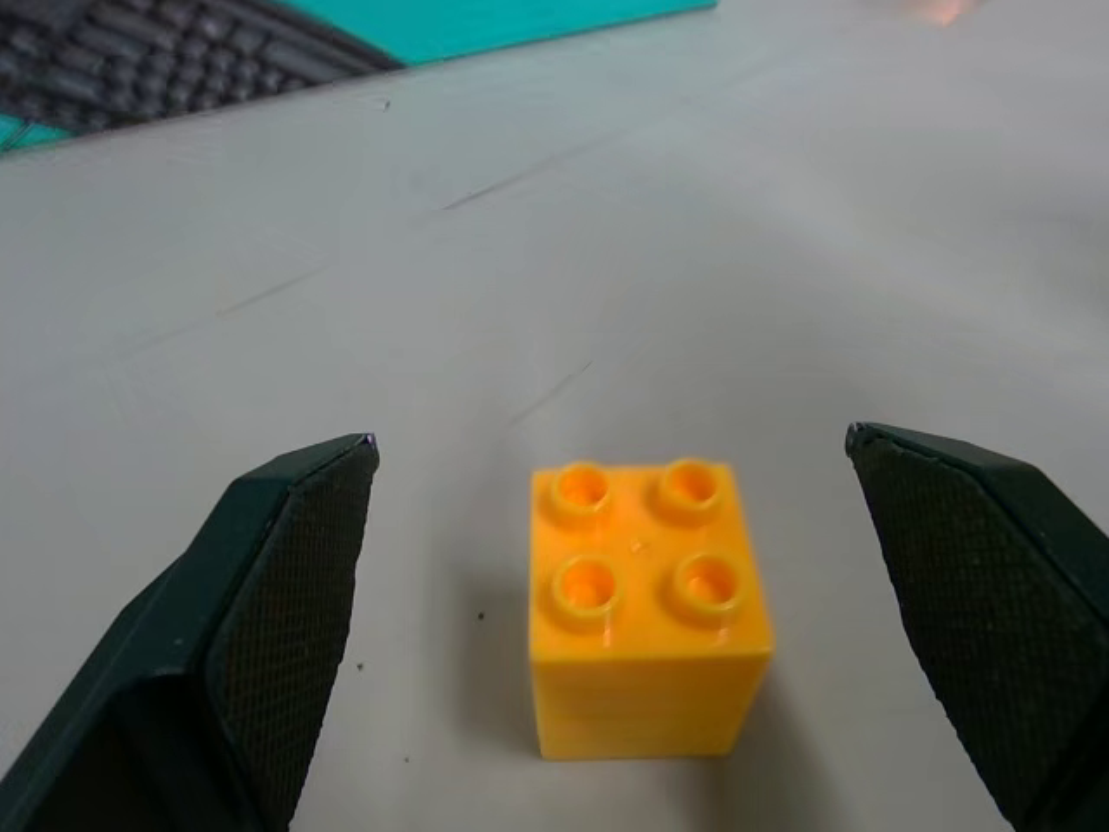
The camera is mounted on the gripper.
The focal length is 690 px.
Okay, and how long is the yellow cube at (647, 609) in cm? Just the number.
4.7
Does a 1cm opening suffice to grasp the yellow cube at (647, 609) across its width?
No.
